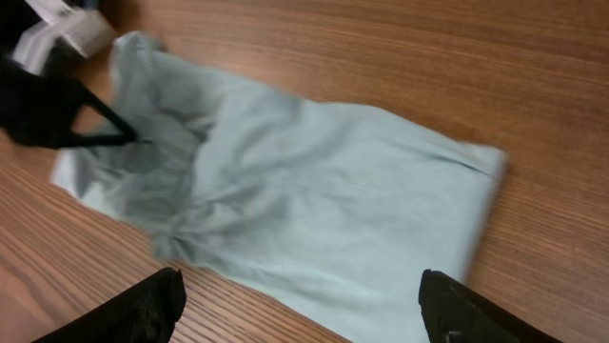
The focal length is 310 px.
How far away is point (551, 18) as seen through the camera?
243 mm

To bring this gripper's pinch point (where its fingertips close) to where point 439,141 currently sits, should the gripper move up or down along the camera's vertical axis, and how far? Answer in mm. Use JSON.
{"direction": "up", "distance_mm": 59}

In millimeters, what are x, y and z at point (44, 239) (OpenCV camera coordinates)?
(-316, 85, 376)

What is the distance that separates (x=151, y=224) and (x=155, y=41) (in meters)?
0.214

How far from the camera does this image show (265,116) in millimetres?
307

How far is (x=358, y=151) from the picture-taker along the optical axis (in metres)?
0.275

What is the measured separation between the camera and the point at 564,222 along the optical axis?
0.223 m

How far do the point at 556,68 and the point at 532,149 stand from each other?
6.7 centimetres

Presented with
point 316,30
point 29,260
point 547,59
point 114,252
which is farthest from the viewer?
point 29,260

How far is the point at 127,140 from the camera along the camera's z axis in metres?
0.327

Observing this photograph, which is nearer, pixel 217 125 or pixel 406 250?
pixel 406 250

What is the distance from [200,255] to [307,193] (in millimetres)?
127

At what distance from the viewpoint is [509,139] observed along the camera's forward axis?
0.241m

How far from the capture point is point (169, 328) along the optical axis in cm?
8.7

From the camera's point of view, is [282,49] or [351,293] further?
[282,49]

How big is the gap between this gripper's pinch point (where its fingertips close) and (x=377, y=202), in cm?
18.1

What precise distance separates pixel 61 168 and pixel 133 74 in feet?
0.498

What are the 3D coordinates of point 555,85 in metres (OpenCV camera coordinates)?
(0.196, -0.066, 0.236)

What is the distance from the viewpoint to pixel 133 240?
1.099 feet

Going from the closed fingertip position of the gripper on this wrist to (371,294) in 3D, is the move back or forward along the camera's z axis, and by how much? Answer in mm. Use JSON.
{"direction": "forward", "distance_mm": 161}

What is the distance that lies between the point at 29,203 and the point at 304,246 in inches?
14.66

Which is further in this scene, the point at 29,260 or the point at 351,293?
the point at 29,260

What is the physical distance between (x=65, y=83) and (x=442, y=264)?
0.351 metres

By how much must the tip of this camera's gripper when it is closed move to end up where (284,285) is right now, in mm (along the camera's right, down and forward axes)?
(-16, 69, 183)

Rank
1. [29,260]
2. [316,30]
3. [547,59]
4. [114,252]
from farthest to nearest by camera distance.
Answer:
1. [29,260]
2. [114,252]
3. [316,30]
4. [547,59]

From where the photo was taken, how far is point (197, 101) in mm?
334

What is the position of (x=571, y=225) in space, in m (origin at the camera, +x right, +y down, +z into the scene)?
(0.195, 0.040, 0.221)
